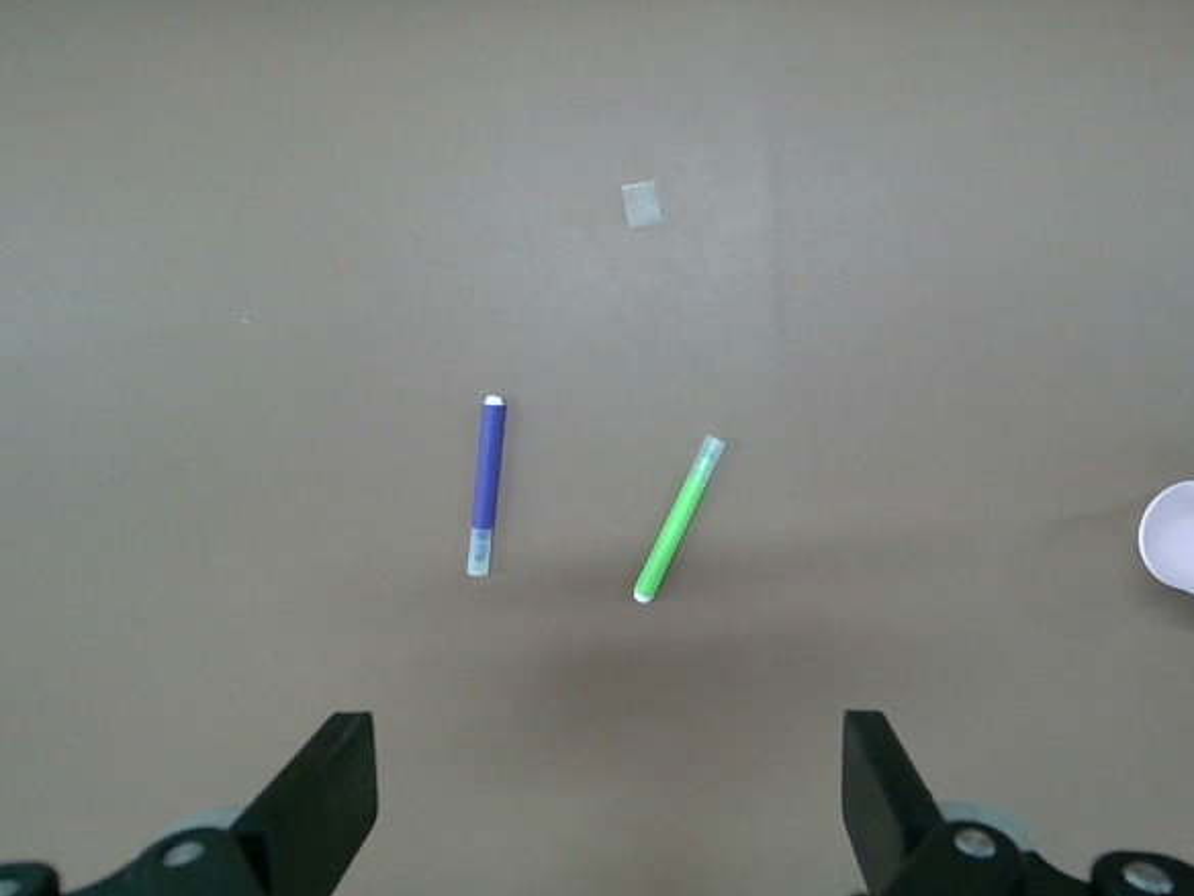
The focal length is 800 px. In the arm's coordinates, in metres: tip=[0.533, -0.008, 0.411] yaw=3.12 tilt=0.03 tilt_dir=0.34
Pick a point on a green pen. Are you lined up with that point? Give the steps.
Green pen: at (679, 522)
Where the gripper would land: (663, 459)
Error right in the picture ≈ 0.011 m
Error up in the picture ≈ -0.045 m
Picture right, in the arm's axes = (cos(yaw), sin(yaw)) = (cos(3.12), sin(3.12)) = (-1.000, 0.022)
Picture up, in the arm's axes = (-sin(yaw), cos(yaw)) = (-0.022, -1.000)
Move = error right × picture right + error up × picture up = 0.011 × (-1.000, 0.022) + (-0.045) × (-0.022, -1.000) = (-0.010, 0.045) m
Target = tip + move = (0.533, -0.008) + (-0.010, 0.045) = (0.523, 0.037) m
Length of the move = √((-0.010)² + 0.045²) = 0.046 m
Lined up (within 0.02 m)? 0.046 ≥ 0.02, so no
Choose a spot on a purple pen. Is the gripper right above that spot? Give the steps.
Purple pen: at (487, 487)
Where the gripper would land: (663, 459)
Error right in the picture ≈ -0.128 m
Error up in the picture ≈ -0.017 m
Picture right, in the arm's axes = (cos(yaw), sin(yaw)) = (cos(3.12), sin(3.12)) = (-1.000, 0.022)
Picture up, in the arm's axes = (-sin(yaw), cos(yaw)) = (-0.022, -1.000)
Move = error right × picture right + error up × picture up = -0.128 × (-1.000, 0.022) + (-0.017) × (-0.022, -1.000) = (0.128, 0.014) m
Target = tip + move = (0.533, -0.008) + (0.128, 0.014) = (0.661, 0.006) m
Length of the move = √(0.128² + 0.014²) = 0.129 m
Lined up (within 0.02 m)? 0.129 ≥ 0.02, so no
